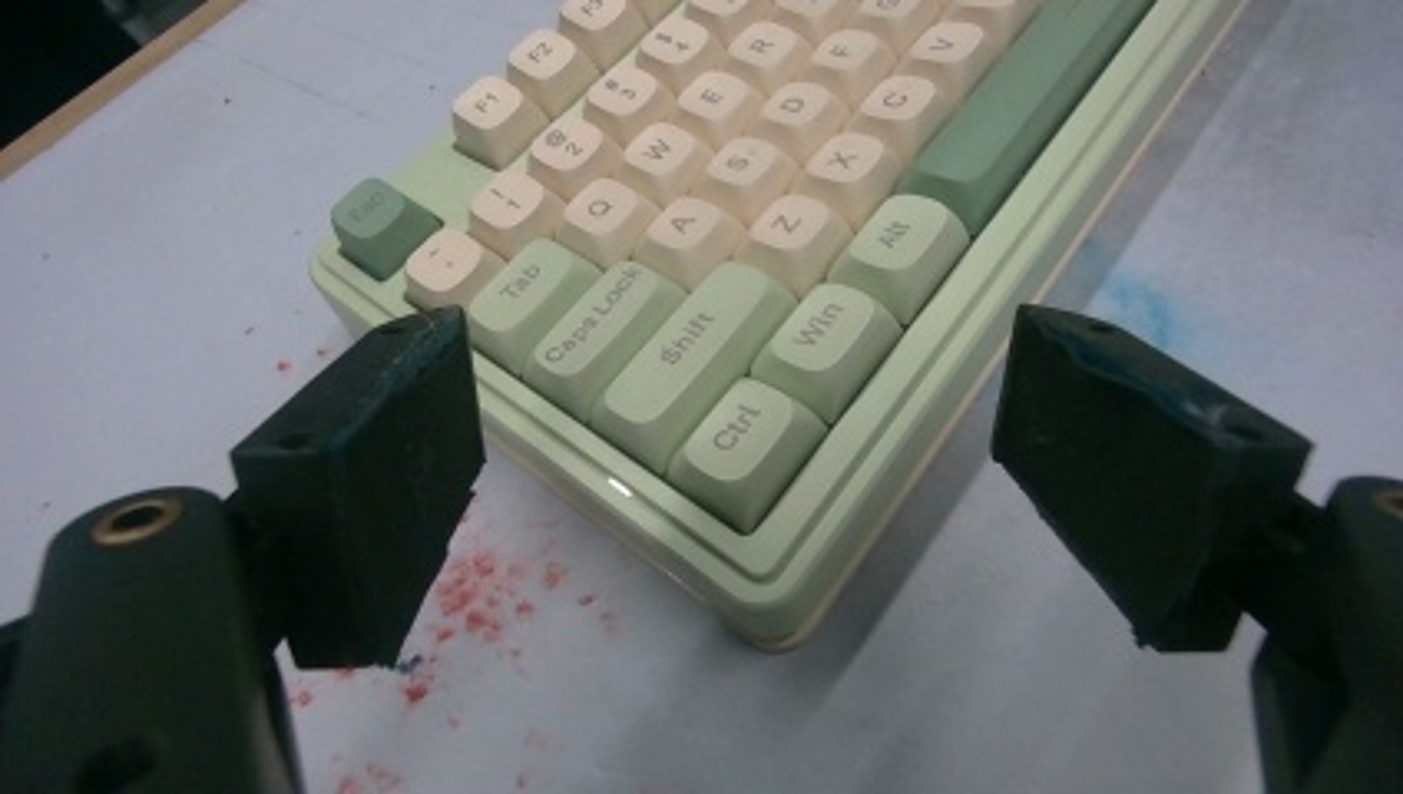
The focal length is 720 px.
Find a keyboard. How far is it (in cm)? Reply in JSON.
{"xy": [739, 210], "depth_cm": 14.3}
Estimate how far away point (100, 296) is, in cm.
24.0
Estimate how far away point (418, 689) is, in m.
0.137
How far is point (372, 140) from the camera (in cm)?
24.7
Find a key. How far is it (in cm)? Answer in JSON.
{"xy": [742, 454], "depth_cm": 11.3}
